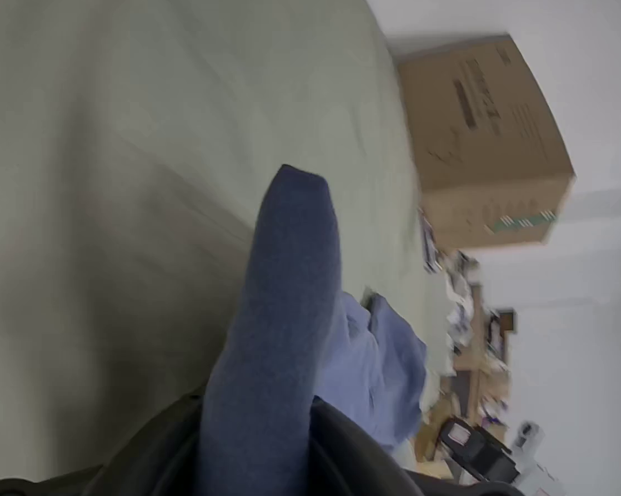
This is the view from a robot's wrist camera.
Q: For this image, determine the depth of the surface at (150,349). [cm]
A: 10.7 cm.
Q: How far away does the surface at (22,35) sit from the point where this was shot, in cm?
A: 5.9 cm.
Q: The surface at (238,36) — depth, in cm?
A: 17.6 cm.
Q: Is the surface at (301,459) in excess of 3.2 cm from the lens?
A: Yep.
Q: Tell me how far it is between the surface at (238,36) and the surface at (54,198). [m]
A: 0.164 m.
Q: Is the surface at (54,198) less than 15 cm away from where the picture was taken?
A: Yep.
